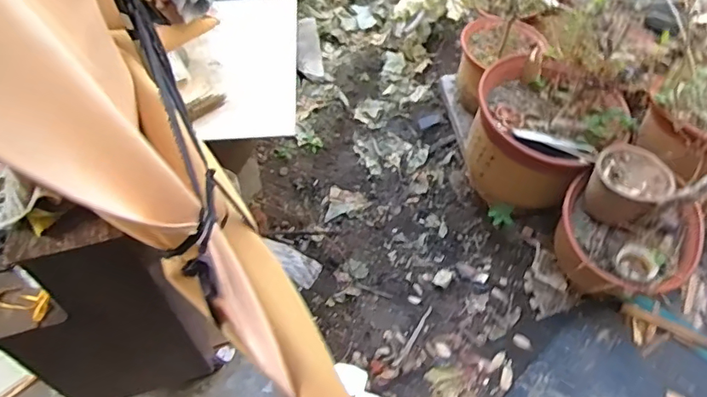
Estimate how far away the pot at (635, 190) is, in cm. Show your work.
Edge pixels: (595, 162), (673, 193)
True size ~ 25.5 cm
Size in pixels = sqrt((673 - 595)**2 + (193 - 162)**2) = 84 px
Focal length ~ 500 px
Depth = focal length * true size / size in pixels = 500 * 25.5 / 84 = 151.8 cm
